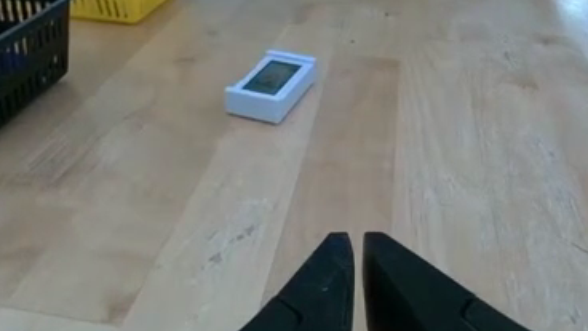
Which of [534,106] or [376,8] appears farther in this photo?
[376,8]

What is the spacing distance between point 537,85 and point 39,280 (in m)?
0.317

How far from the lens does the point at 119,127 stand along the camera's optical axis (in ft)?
0.964

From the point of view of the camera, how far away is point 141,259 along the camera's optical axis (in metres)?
0.213

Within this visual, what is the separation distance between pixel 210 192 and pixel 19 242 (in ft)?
0.272

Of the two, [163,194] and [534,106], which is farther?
[534,106]

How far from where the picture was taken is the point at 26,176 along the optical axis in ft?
0.841

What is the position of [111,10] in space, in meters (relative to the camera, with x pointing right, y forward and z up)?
(-0.145, 0.411, 0.123)

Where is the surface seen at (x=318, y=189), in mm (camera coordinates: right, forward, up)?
(12, 253, -12)

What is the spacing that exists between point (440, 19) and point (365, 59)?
0.113 meters

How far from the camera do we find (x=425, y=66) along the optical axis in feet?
1.202

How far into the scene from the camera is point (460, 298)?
2.90 inches

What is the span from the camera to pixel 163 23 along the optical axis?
42.0cm

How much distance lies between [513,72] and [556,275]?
19.4cm

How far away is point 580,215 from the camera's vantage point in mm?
240

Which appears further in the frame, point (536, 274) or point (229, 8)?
point (229, 8)

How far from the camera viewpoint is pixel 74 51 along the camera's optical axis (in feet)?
1.227
